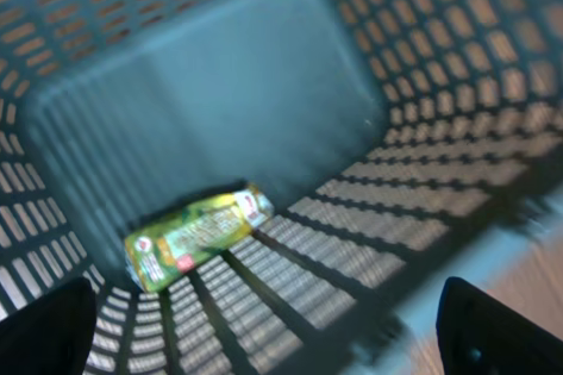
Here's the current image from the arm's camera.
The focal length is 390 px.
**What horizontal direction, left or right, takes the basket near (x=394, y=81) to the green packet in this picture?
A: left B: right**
A

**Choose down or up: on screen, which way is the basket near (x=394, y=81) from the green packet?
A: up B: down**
A

